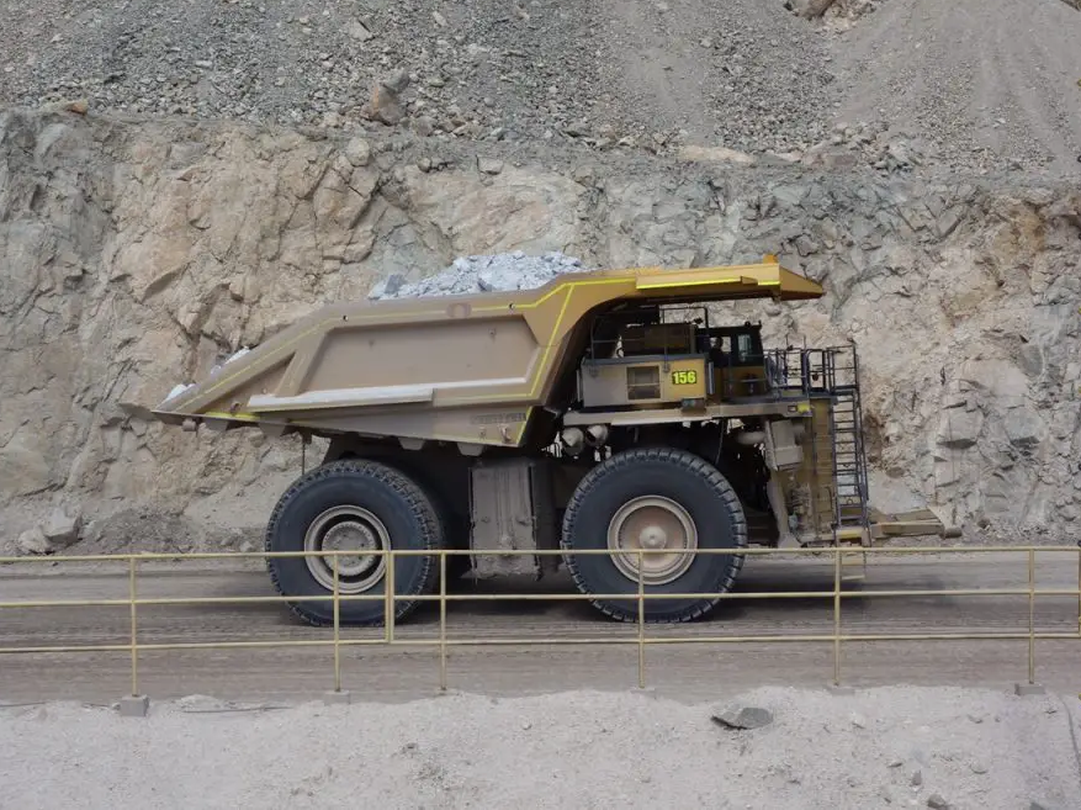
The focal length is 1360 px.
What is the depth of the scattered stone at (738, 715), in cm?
832.8
